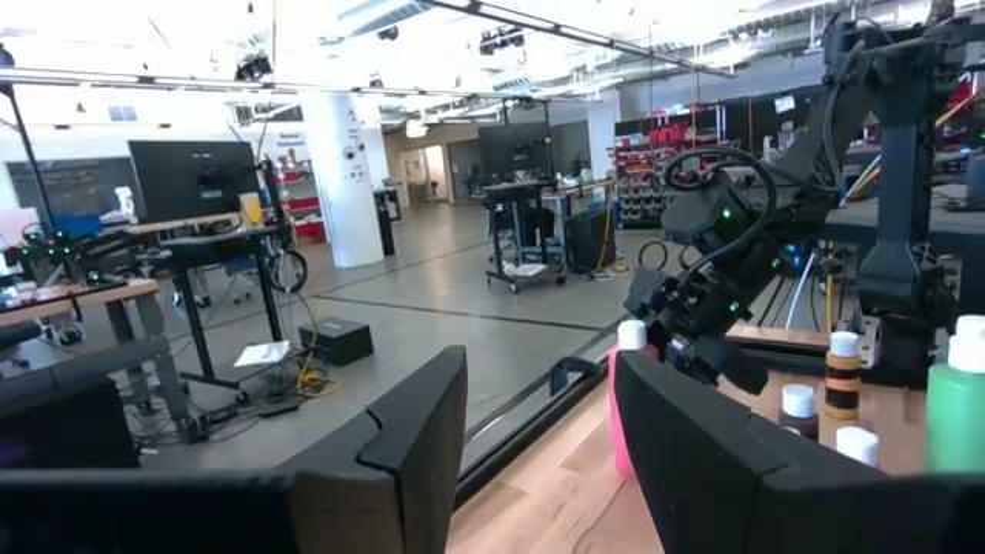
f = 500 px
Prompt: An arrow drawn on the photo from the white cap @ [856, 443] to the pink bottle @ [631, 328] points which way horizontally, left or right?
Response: Left.

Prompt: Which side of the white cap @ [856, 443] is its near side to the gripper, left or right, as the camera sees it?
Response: Left.

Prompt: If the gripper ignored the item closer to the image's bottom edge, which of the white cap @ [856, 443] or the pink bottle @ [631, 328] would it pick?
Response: The pink bottle.

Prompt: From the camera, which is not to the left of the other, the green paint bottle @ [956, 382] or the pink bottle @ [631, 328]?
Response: The green paint bottle.

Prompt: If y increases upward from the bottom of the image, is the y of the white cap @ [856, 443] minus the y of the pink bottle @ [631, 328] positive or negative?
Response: Negative.

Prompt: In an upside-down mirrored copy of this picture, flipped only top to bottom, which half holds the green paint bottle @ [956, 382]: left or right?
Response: Right.

